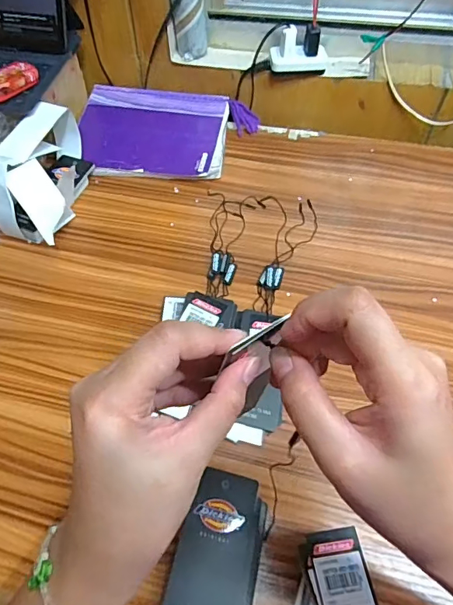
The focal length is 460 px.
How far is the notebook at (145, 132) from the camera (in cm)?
63.4
